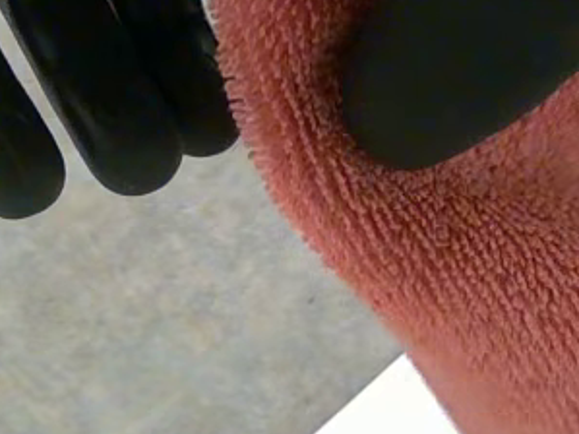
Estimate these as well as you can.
What is the distance between the camera and the spot at pixel (225, 293)?
(A) 5.571 m
(B) 1.418 m
(C) 2.810 m
(D) 0.715 m
-> D
What is the distance between the camera and the spot at pixel (88, 245)?
(A) 0.683 m
(B) 0.345 m
-> A
What is the distance between the camera and the spot at pixel (345, 402)?
(A) 0.750 m
(B) 1.623 m
-> A
What is the distance between the camera and the spot at pixel (250, 353)?
(A) 1.126 m
(B) 0.468 m
(C) 0.726 m
-> C
